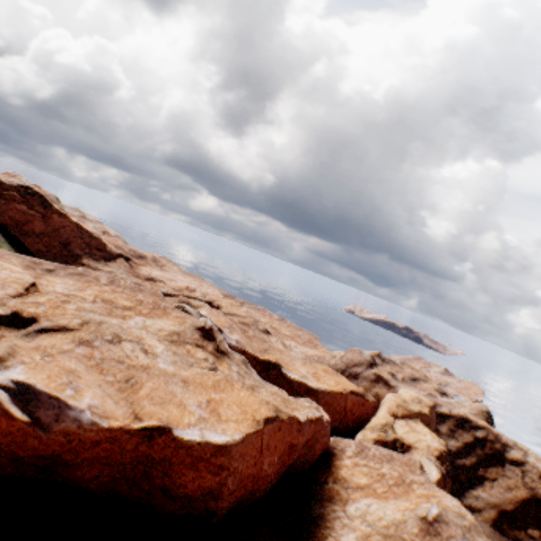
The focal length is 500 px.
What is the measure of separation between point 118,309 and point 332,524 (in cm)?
2923

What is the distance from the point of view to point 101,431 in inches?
1152

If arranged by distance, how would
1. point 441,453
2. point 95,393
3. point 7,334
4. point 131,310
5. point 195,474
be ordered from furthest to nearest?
1. point 441,453
2. point 131,310
3. point 7,334
4. point 195,474
5. point 95,393

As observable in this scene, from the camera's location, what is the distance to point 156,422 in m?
31.4

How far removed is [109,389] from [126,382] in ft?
7.42

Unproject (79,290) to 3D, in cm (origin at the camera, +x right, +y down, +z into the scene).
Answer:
(-2123, 197, 5503)

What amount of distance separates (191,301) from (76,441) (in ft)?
130

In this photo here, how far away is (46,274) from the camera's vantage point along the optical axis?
181 feet

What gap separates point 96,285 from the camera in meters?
57.9

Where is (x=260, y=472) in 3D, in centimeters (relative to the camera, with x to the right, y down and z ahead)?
(-95, 1450, 3930)

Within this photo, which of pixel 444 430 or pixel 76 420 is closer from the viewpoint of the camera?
pixel 76 420

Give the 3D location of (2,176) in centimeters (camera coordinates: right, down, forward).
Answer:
(-4078, -1424, 7254)

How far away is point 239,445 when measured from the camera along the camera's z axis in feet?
114

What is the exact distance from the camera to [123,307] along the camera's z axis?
56234 millimetres

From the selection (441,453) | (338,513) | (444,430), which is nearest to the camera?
(338,513)

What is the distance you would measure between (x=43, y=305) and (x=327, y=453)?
32.0 meters

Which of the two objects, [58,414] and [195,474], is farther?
[195,474]

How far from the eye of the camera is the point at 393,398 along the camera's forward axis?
232 ft

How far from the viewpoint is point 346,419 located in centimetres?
6760

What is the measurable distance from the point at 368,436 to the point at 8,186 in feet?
186

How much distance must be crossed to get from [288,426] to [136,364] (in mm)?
12693

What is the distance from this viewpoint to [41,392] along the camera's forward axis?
92.9 ft

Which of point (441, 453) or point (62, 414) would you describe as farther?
point (441, 453)
